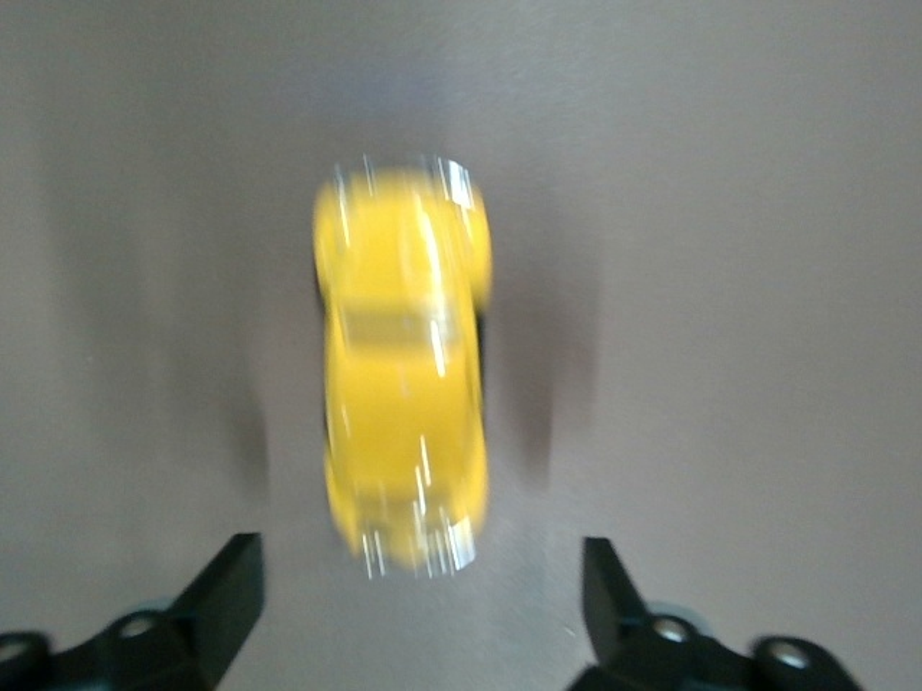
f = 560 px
What planar move lines the claw up with the car at (401, 231), no forward motion?
Left by 0.4 cm, up by 9.0 cm
Quick one: depth of the car at (401, 231)?
12.4 cm
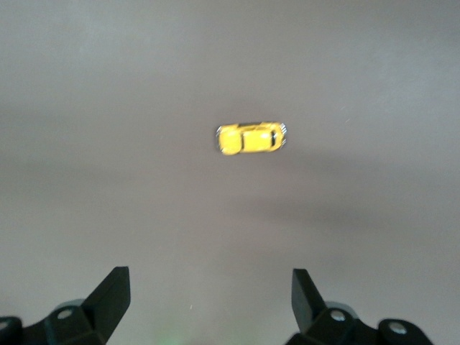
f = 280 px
What planar move lines the claw up with the car at (256, 136), no forward motion?
Right by 5.2 cm, up by 8.5 cm
Quick one: depth of the car at (256, 136)?
43.7 cm
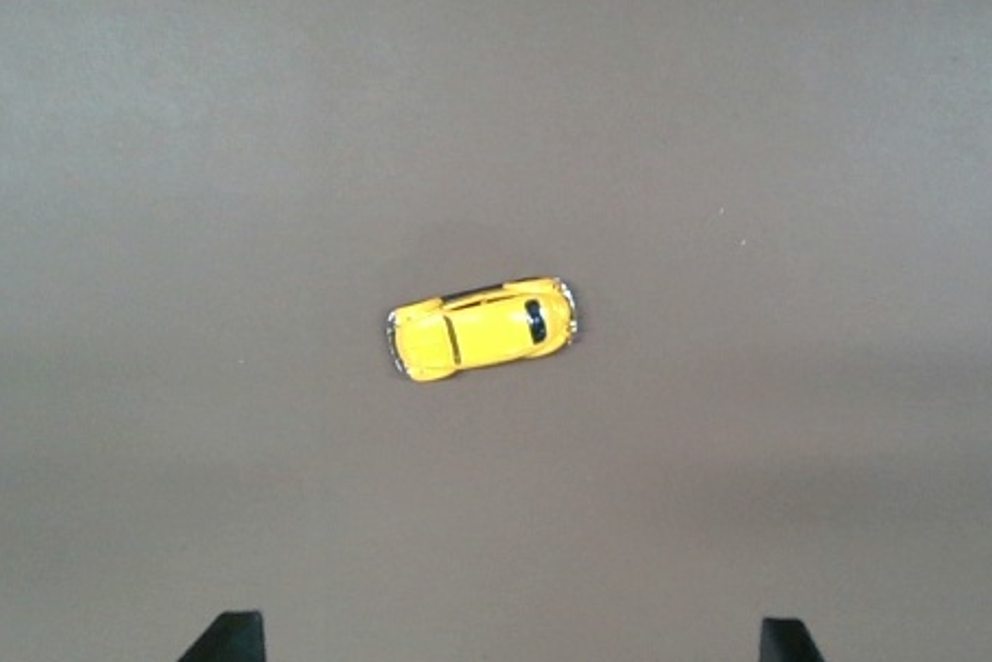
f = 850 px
What planar move lines the claw up with the car at (518, 320), no forward motion?
Left by 1.9 cm, up by 2.7 cm
Quick one: depth of the car at (518, 320)?
48.3 cm
